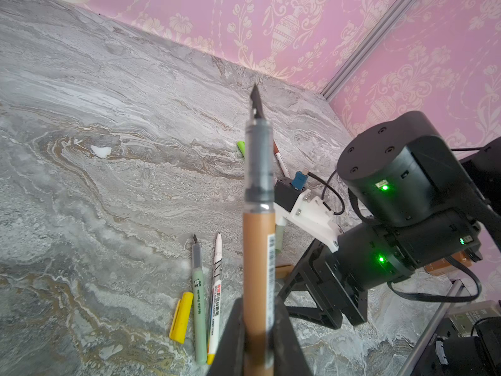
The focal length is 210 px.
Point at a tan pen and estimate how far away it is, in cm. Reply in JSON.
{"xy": [259, 212], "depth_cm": 6.9}
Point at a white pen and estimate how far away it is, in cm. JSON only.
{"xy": [217, 274], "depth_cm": 25.3}
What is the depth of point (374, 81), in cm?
75.9
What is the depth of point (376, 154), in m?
0.161
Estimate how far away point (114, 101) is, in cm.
31.8
